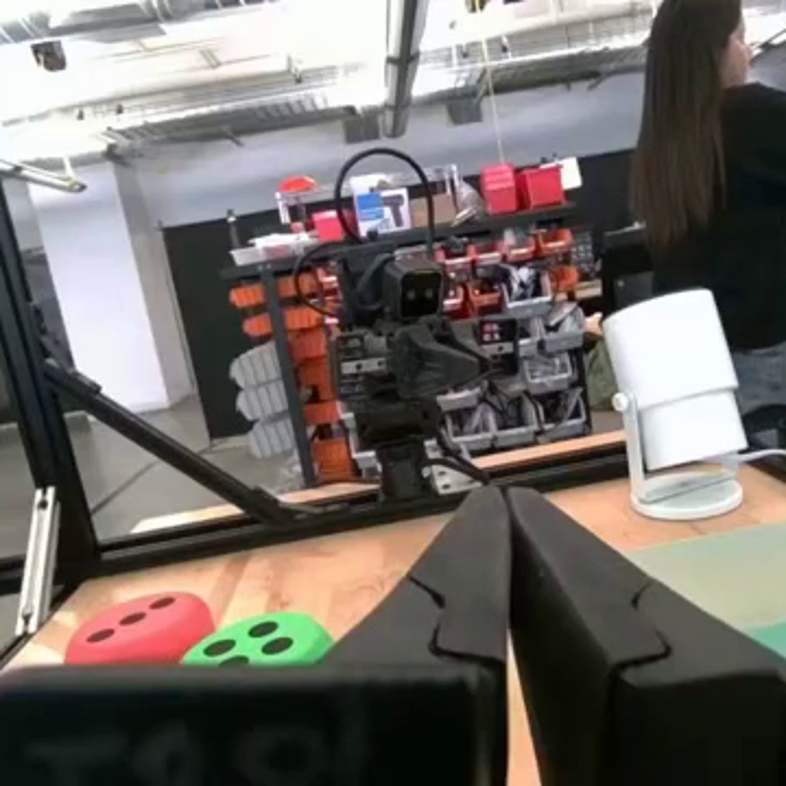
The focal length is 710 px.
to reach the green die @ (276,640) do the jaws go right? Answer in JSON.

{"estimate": false}

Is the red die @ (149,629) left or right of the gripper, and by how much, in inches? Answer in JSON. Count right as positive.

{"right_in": -7}

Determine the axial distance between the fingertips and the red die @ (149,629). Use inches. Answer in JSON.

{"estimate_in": 10}

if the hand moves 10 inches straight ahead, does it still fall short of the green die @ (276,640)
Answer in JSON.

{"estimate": false}

